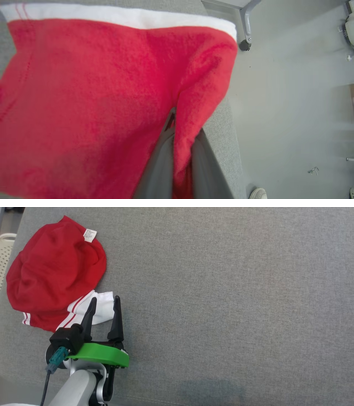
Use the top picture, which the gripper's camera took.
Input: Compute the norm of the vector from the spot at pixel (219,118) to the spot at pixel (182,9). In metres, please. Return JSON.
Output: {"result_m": 0.153}
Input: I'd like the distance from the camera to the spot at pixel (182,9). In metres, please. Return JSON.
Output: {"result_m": 0.179}
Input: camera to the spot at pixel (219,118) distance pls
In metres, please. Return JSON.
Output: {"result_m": 0.180}
